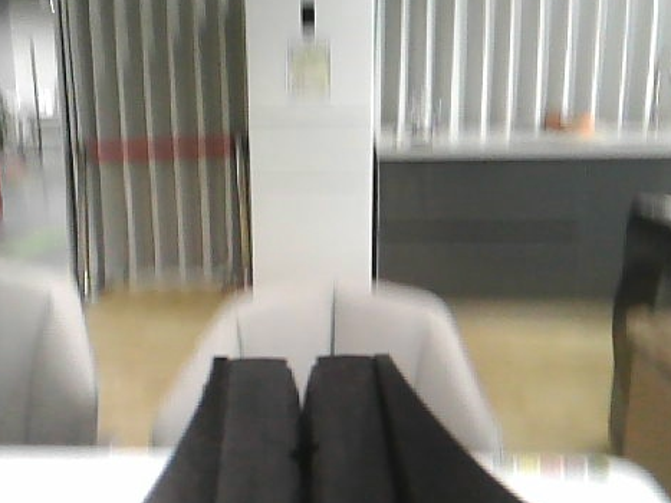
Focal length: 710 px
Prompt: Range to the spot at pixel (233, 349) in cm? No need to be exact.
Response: 105 centimeters

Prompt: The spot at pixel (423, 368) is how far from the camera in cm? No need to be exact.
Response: 102 centimeters

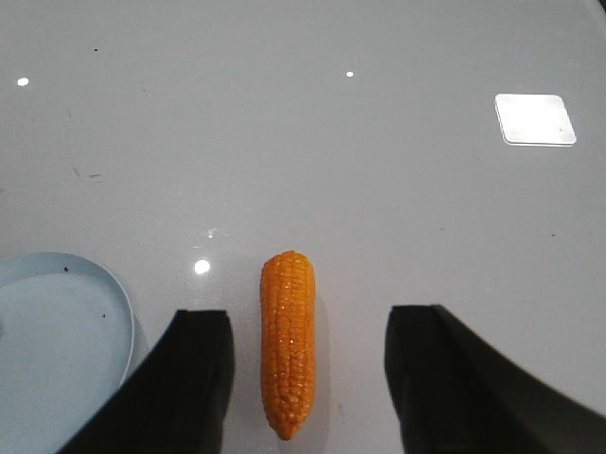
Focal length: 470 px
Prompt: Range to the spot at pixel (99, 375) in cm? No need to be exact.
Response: 36 centimeters

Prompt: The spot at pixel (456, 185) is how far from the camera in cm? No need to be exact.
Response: 46 centimeters

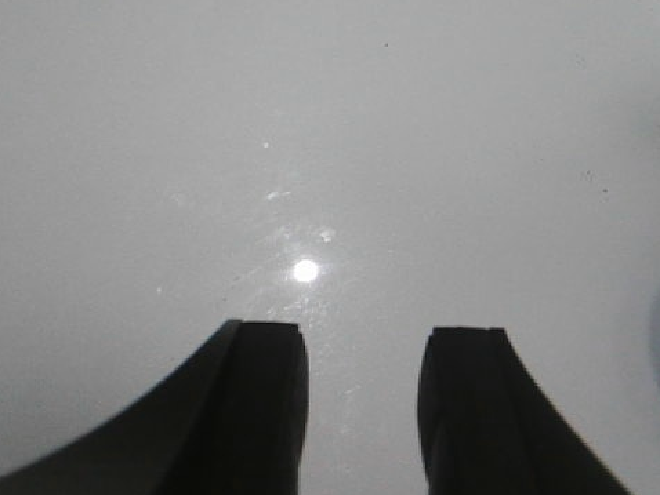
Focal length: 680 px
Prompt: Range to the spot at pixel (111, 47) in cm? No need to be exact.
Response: 63 centimeters

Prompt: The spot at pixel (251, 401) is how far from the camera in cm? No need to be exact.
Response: 10 centimeters

